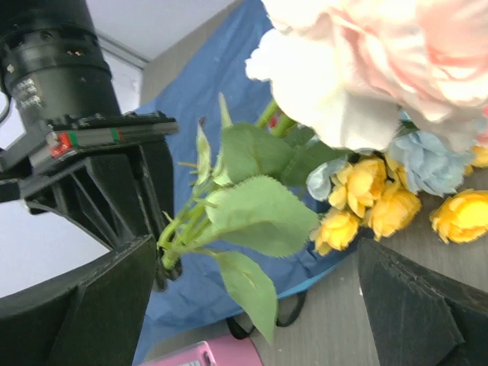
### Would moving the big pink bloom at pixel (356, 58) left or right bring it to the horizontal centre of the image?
left

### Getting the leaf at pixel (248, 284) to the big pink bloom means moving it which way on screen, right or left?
right

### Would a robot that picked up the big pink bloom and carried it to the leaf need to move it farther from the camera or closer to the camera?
farther

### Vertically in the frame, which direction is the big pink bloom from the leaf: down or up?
up

